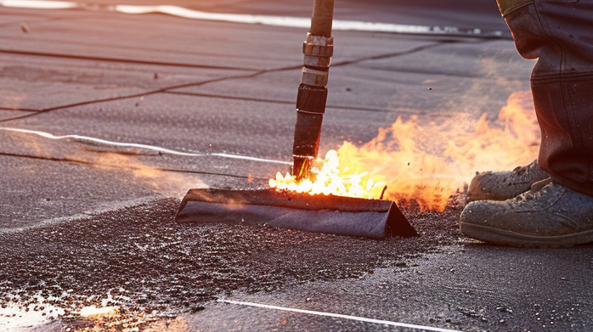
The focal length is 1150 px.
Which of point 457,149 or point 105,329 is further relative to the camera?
point 457,149

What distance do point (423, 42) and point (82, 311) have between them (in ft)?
21.2

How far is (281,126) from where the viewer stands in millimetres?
4723

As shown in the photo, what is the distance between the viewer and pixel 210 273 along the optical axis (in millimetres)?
2533

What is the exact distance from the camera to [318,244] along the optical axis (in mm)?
2802

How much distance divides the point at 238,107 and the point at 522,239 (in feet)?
8.01

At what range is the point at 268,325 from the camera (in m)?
2.19

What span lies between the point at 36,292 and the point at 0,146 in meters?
1.74

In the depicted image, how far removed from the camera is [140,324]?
218 centimetres

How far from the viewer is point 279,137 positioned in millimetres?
4455

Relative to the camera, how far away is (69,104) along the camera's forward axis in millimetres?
5028

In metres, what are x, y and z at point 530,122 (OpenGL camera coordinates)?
(1.01, 0.19, -4.99)

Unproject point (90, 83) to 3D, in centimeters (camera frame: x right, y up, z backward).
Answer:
(-102, 41, -569)

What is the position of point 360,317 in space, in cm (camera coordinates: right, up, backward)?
(13, -30, -225)

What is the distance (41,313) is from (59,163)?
62.1 inches

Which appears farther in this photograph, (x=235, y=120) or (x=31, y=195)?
(x=235, y=120)

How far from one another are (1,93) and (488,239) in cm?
301

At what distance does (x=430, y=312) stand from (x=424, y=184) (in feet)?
4.21

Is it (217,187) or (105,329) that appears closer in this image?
(105,329)

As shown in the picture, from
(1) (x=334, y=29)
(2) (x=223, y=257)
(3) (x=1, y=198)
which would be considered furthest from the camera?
(1) (x=334, y=29)

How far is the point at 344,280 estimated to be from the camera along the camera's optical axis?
2.52 metres

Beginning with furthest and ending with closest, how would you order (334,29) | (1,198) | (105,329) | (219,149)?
(334,29) → (219,149) → (1,198) → (105,329)

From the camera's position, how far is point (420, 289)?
8.11 ft
